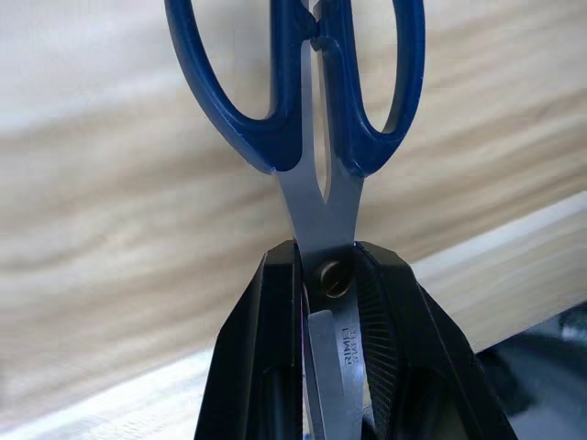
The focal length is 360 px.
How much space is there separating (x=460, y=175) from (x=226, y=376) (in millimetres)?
176

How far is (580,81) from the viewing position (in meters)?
0.212

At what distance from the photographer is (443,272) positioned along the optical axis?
7.31 inches

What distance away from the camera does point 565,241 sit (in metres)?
0.197

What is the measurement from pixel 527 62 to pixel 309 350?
8.55 inches

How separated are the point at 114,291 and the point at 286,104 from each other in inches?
5.03

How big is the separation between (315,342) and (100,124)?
0.484ft

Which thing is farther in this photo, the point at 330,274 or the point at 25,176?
the point at 25,176

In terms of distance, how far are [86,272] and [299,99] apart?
0.441 ft

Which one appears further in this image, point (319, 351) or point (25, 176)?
point (25, 176)

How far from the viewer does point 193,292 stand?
0.169 metres

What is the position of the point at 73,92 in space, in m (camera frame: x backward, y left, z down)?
(-0.173, 0.105, -0.062)

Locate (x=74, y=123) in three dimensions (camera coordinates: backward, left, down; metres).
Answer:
(-0.171, 0.103, -0.047)

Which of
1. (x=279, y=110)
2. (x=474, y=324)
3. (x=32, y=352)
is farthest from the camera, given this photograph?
(x=474, y=324)

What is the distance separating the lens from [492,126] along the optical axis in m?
0.202

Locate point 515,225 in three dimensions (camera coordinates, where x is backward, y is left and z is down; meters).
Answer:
(-0.195, -0.121, 0.002)

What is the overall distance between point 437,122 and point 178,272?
15.7cm

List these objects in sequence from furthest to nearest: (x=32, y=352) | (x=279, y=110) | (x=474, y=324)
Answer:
(x=474, y=324) → (x=32, y=352) → (x=279, y=110)

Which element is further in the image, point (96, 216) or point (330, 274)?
point (96, 216)

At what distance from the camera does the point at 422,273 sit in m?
0.184

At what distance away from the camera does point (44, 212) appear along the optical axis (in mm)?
165

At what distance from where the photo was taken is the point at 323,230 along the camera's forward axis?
94 millimetres

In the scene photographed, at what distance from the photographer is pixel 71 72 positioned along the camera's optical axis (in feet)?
0.570
